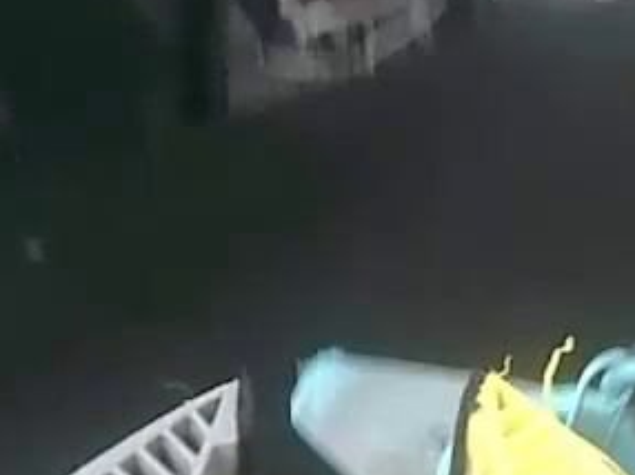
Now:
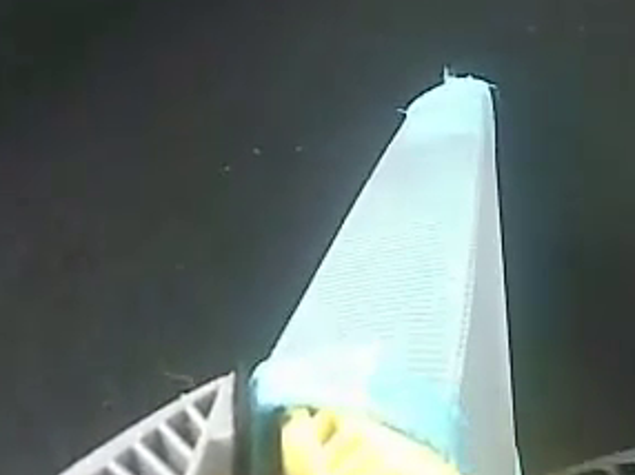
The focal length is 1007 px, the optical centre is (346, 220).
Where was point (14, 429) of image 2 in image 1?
out of view
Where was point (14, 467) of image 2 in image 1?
out of view
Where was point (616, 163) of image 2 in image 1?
out of view
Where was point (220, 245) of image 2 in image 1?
out of view
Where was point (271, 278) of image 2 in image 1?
out of view
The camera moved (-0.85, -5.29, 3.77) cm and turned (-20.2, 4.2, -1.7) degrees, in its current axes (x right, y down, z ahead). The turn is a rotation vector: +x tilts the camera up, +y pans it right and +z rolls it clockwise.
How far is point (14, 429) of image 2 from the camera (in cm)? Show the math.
Same point in image 1: out of view, so can't triangulate
Estimated depth ≈ 36.1 cm
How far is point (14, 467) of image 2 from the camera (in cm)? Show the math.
Same point in image 1: out of view, so can't triangulate
Estimated depth ≈ 35.4 cm
